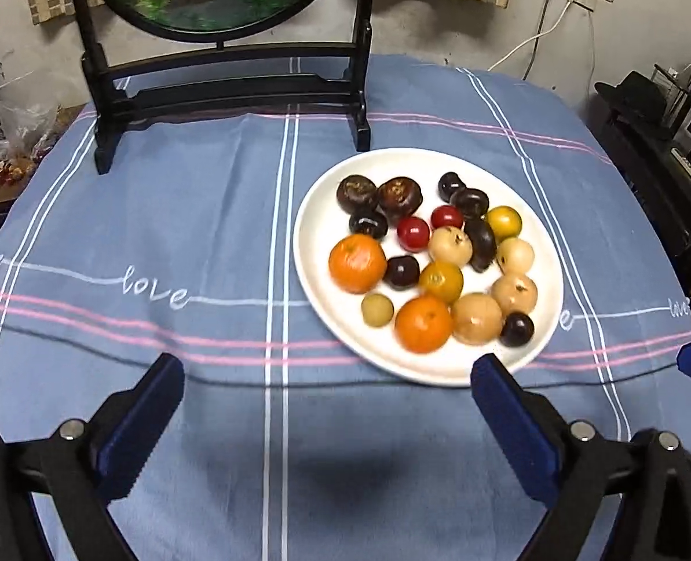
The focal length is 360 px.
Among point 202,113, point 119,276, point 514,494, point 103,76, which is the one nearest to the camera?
point 514,494

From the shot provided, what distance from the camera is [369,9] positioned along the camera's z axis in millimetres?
321

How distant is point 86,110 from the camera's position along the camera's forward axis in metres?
0.415

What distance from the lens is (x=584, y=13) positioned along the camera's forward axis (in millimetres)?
731

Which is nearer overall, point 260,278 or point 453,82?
point 260,278

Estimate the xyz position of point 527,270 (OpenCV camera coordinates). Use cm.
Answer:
(17.2, -0.7, 30.5)

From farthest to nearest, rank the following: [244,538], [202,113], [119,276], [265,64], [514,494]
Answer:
[265,64] → [202,113] → [119,276] → [514,494] → [244,538]

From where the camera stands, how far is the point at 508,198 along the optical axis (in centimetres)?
35.4

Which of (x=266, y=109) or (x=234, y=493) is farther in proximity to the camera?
(x=266, y=109)

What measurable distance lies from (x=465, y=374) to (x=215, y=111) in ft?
1.468

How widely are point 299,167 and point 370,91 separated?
20.4 centimetres

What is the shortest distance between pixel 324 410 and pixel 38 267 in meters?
0.323

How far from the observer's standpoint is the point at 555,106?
20.56 inches

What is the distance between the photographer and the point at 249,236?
12.87 inches

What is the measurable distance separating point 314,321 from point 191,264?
4.91 inches

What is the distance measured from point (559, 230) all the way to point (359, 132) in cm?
26.9

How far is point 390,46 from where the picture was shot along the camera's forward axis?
93.1cm

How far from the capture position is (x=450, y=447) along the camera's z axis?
0.245 meters

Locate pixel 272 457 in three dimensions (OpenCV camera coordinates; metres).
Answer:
(-0.051, 0.129, 0.232)

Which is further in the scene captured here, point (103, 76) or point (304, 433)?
point (103, 76)

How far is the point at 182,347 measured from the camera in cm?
26.5

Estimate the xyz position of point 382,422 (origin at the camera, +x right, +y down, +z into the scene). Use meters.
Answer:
(0.029, 0.108, 0.253)

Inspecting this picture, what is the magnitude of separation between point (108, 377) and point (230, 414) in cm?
10.8
